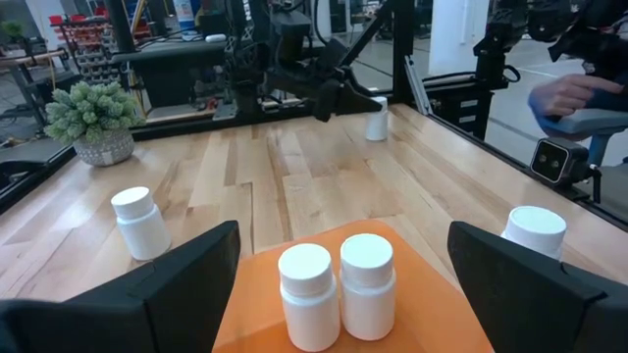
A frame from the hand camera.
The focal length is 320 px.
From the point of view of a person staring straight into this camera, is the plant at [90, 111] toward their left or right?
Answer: right
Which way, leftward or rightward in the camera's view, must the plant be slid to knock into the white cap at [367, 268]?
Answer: rightward
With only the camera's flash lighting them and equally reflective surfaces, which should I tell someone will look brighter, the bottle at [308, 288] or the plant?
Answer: the bottle
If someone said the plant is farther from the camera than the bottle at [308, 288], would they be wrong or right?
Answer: right
